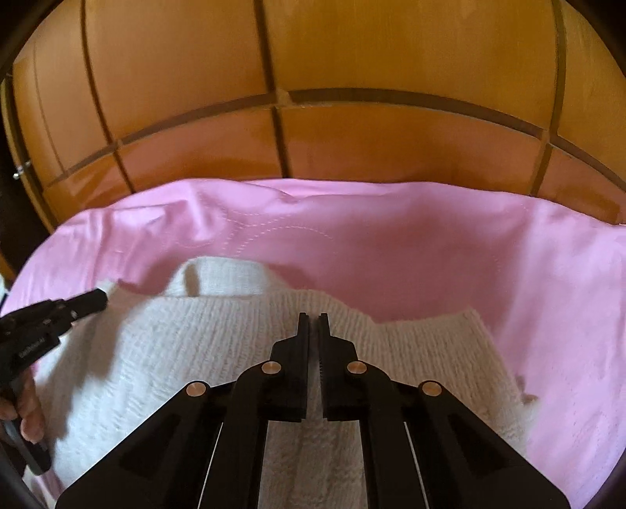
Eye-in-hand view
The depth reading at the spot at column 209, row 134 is 0.287 meters.
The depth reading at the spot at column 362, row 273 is 0.216 meters.
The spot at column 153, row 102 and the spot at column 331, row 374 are 0.416 meters apart.
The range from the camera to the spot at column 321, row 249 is 0.240 meters.
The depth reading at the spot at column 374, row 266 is 0.219 meters.
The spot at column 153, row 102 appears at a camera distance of 0.245 meters.
